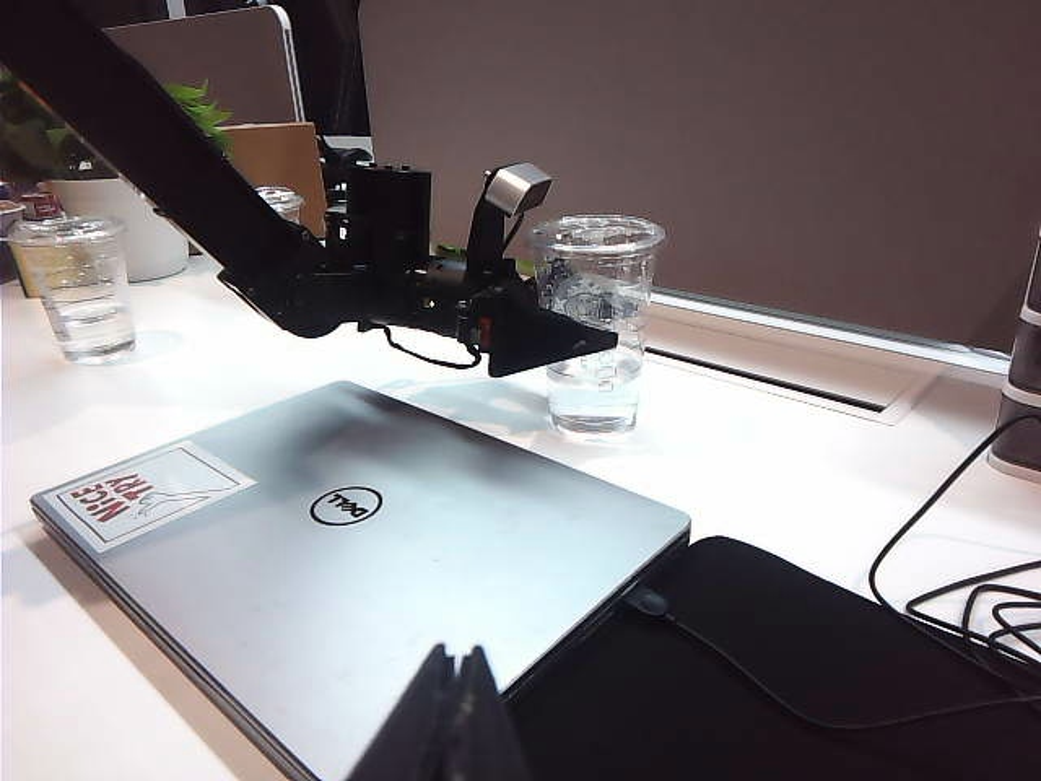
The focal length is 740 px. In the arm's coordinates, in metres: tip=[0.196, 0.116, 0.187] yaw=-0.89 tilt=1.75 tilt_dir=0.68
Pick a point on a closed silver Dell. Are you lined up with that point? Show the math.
Closed silver Dell: at (350, 539)
Spot straight below the gripper: below the image
Offset right in the image ≈ -0.090 m
Offset up in the image ≈ 0.261 m
Image right, in the arm's axes = (cos(yaw), sin(yaw)) = (cos(-0.89), sin(-0.89)) = (0.629, -0.777)
Image up, in the arm's axes = (-sin(yaw), cos(yaw)) = (0.777, 0.629)
Move = offset right · image right + offset up · image up = -0.090 · (0.629, -0.777) + 0.261 · (0.777, 0.629) = (0.146, 0.234) m
Goal = tip + move = (0.196, 0.116) + (0.146, 0.234) = (0.342, 0.350) m
Distance to move = √(0.146² + 0.234²) = 0.276 m
Lined up (within 0.02 m)? 0.276 ≥ 0.02, so no
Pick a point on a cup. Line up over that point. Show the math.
Cup: at (601, 285)
Spot straight below the gripper: below the image
Offset right in the image ≈ 0.049 m
Offset up in the image ≈ 0.396 m
Image right, in the arm's axes = (cos(yaw), sin(yaw)) = (cos(-0.89), sin(-0.89)) = (0.629, -0.777)
Image up, in the arm's axes = (-sin(yaw), cos(yaw)) = (0.777, 0.629)
Move = offset right · image right + offset up · image up = 0.049 · (0.629, -0.777) + 0.396 · (0.777, 0.629) = (0.339, 0.211) m
Goal = tip + move = (0.196, 0.116) + (0.339, 0.211) = (0.535, 0.327) m
Distance to move = √(0.339² + 0.211²) = 0.399 m
Lined up before moving (within 0.02 m)? 0.399 ≥ 0.02, so no
